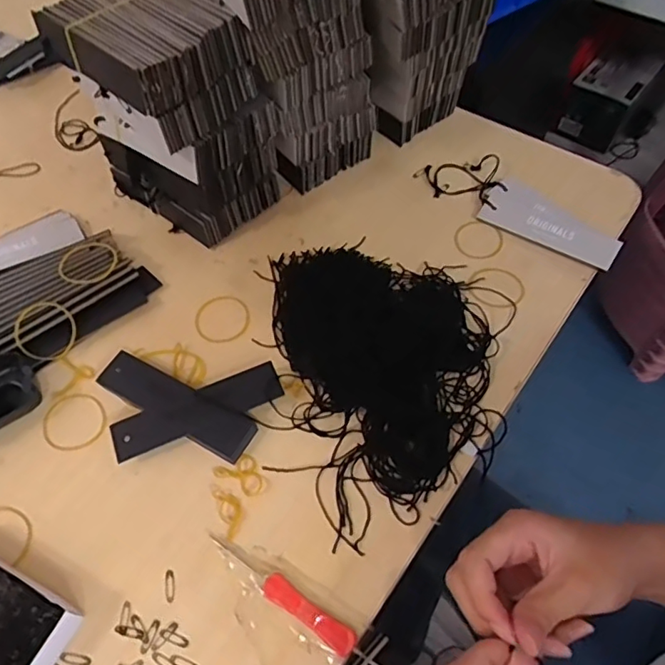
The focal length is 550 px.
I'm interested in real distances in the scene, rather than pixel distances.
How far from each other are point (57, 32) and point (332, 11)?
0.201 meters

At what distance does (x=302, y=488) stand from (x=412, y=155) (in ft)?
1.220

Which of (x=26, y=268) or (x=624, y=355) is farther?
(x=624, y=355)

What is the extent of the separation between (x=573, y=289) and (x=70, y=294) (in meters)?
0.428

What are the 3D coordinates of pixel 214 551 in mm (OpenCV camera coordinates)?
(-78, 145, 361)

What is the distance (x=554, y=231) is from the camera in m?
0.496

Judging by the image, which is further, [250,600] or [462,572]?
[250,600]

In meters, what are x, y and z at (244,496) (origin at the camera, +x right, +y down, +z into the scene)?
(-0.061, 0.115, 0.381)

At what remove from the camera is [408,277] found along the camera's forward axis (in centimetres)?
47.9

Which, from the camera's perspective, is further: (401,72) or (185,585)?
(401,72)

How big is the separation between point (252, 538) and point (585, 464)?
3.224 feet

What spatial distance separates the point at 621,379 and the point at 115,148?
3.635 ft

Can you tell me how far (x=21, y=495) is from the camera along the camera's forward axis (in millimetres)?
384

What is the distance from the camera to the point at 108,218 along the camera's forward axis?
0.534m

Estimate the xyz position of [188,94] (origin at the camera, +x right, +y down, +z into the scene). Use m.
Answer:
(-0.103, -0.171, 0.392)

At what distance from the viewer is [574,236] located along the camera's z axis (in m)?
0.489

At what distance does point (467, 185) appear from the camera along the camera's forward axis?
1.801 feet

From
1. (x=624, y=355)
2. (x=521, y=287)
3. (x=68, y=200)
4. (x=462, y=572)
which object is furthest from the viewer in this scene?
(x=624, y=355)

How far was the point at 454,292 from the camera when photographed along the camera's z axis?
0.465 meters

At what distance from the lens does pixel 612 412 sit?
1172mm

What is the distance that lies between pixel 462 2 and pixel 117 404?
426mm

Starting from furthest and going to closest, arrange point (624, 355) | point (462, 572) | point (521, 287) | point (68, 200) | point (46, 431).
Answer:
1. point (624, 355)
2. point (68, 200)
3. point (521, 287)
4. point (46, 431)
5. point (462, 572)

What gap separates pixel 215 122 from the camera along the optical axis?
1.398 feet
